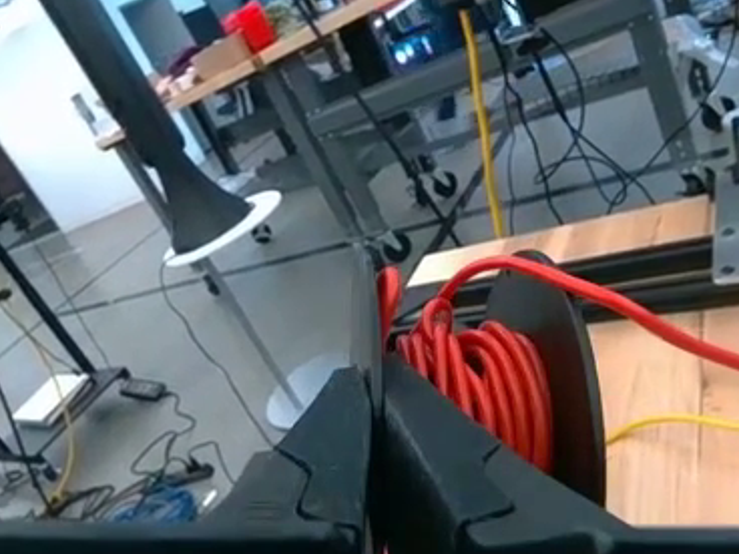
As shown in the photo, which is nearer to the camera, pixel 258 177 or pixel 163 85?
pixel 163 85

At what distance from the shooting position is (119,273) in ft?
14.853

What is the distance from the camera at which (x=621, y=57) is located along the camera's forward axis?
2037 millimetres

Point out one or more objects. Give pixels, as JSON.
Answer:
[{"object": "black spool", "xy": [577, 396]}]

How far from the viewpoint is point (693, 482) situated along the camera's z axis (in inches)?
14.94

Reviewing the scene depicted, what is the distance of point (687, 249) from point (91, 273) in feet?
15.748

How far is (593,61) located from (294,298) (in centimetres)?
152.2

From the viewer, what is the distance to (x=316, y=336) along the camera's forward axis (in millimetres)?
2481

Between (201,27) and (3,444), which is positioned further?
(201,27)

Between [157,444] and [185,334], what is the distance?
91.3 centimetres

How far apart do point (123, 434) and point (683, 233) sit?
2.383 metres

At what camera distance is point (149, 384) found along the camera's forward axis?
2682mm

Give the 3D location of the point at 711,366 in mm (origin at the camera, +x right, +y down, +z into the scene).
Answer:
(225, 59, 448)

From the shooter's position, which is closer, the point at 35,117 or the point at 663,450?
the point at 663,450

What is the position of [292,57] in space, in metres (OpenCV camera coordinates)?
(-0.296, -0.824, 2.426)

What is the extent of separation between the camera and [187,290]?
3.721 m

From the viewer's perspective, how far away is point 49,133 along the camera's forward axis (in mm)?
5515

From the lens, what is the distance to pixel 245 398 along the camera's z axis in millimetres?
2307
